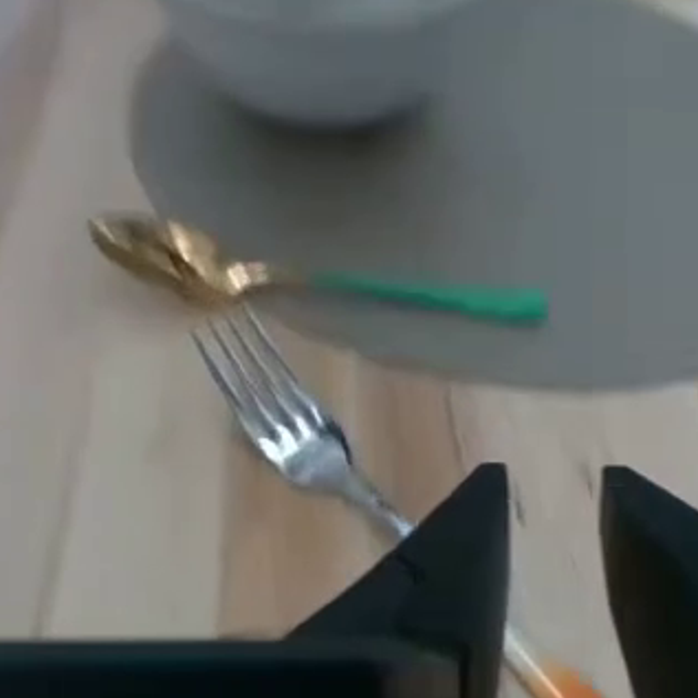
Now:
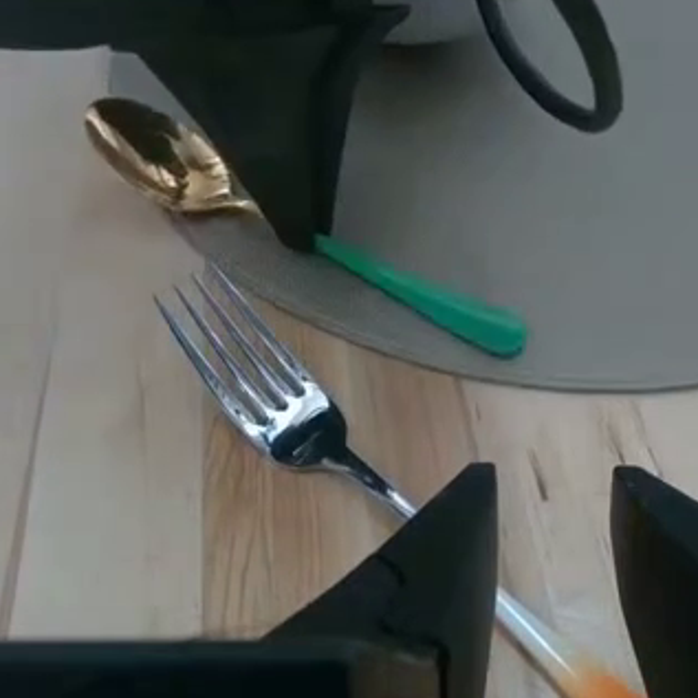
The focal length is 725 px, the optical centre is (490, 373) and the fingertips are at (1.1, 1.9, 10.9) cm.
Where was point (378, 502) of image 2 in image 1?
[377, 518]
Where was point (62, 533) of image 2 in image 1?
[98, 544]
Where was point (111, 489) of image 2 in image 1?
[142, 505]
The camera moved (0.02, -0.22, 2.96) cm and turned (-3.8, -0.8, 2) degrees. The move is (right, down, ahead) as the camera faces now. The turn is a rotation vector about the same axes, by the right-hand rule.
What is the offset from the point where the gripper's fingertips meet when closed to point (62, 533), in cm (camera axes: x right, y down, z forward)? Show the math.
Match in image 1: (98, 544)
Lens distortion: small
Without the rotation = (98, 544) rotated by (3.8, 0.8, -2) degrees = (121, 506)
Parallax in x = 121 - 62 = 59 px
Pixels from centre = 121 - 490 = -369 px
Depth = (focal length · move right - pixels from centre · move ahead) / parallax = (725 · 0.02 - (-369) · 2.96) / 59 = (14.5 - (-1092.24)) / 59 = 1106.74 / 59 = 18.8 cm
Right of the camera ≈ -11.2 cm
Down from the camera ≈ 4.2 cm
From the fingertips = (right, down, depth) - fingertips = (-11.2, 4.2, 18.8) - (1.1, 1.9, 10.9) = (-12.3, 2.3, 7.9) cm
Would closing now pinch that exact spot? no
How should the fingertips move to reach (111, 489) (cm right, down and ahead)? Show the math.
Match in image 1: (142, 505)
Lens distortion: small
Without the rotation = (142, 505) rotated by (3.8, 0.8, -2) degrees = (162, 467)
Parallax in x = 162 - 111 = 51 px
Pixels from centre = 162 - 490 = -328 px
Depth = (focal length · move right - pixels from centre · move ahead) / parallax = (725 · 0.02 - (-328) · 2.96) / 51 = (14.5 - (-970.88)) / 51 = 985.38 / 51 = 19.3 cm
Right of the camera = (x - centre x) · depth / focal length = (111 - 490) · 19.3 / 725 = -10.1 cm
Down from the camera = (y - centre y) · depth / focal length = (489 - 373) · 19.3 / 725 = 3.1 cm
From the fingertips = (right, down, depth) - fingertips = (-10.1, 3.1, 19.3) - (1.1, 1.9, 10.9) = (-11.2, 1.2, 8.4) cm
Would closing now pinch that exact spot? no
